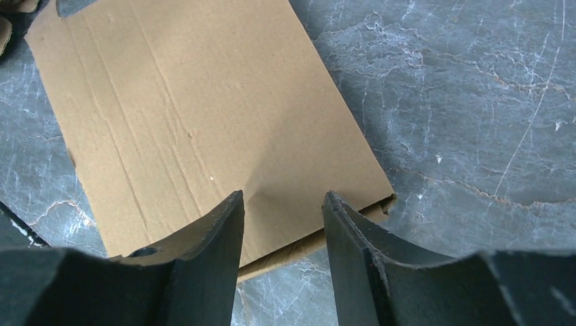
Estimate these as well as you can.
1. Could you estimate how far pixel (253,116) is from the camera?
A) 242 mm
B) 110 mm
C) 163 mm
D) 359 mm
C
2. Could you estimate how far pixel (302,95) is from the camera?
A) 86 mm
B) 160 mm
B
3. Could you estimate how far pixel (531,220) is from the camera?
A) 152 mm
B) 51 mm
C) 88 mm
A
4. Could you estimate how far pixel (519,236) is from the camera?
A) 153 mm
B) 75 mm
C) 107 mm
A
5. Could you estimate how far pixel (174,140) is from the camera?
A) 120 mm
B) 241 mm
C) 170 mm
C
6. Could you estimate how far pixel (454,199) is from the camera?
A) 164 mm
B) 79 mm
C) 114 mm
A
